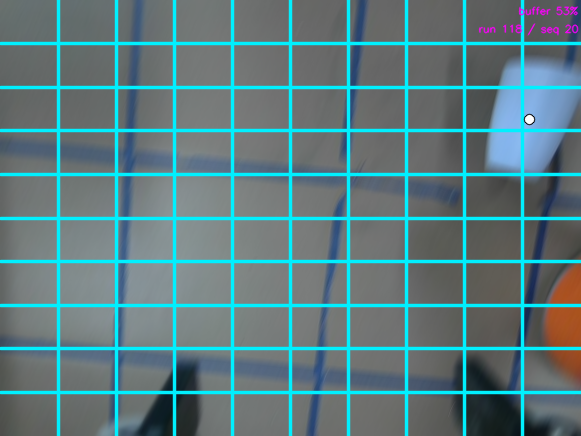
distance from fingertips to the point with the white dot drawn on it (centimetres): 37
